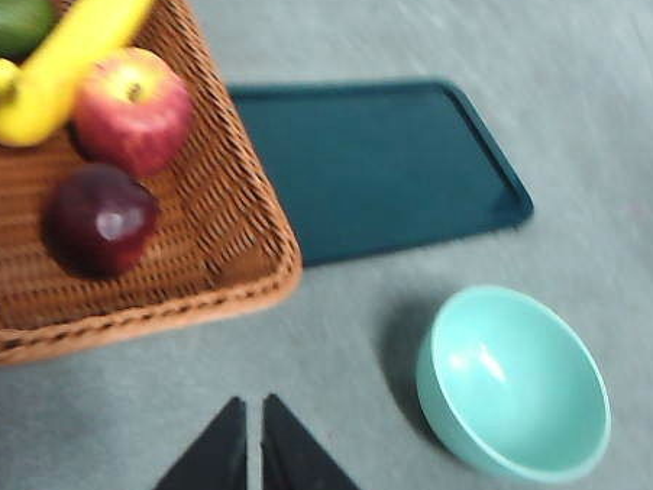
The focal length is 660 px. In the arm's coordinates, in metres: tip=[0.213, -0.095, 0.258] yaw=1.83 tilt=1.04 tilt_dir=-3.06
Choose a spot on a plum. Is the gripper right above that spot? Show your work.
Plum: at (100, 219)
Going straight down, the gripper lands: below the picture
Gap right in the picture ≈ -0.037 m
Gap up in the picture ≈ 0.169 m
Picture right, in the arm's axes = (cos(yaw), sin(yaw)) = (cos(1.83), sin(1.83)) = (-0.256, 0.967)
Picture up, in the arm's axes = (-sin(yaw), cos(yaw)) = (-0.967, -0.256)
Move = gap right × picture right + gap up × picture up = -0.037 × (-0.256, 0.967) + 0.169 × (-0.967, -0.256) = (-0.154, -0.079) m
Target = tip + move = (0.213, -0.095) + (-0.154, -0.079) = (0.059, -0.174) m
Distance to move = √((-0.154)² + (-0.079)²) = 0.173 m
Lined up (within 0.02 m)? 0.173 ≥ 0.02, so no
